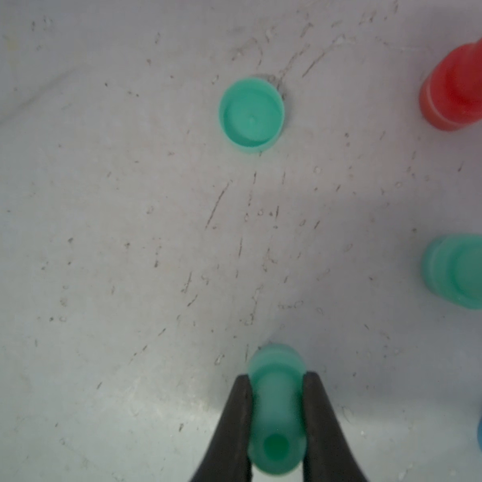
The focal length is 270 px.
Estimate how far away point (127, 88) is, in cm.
11.5
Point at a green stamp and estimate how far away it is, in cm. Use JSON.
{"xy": [274, 434], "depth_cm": 7.3}
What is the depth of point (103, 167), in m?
0.12
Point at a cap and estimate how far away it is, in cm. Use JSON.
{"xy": [252, 115], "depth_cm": 11.2}
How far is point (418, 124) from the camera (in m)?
0.11
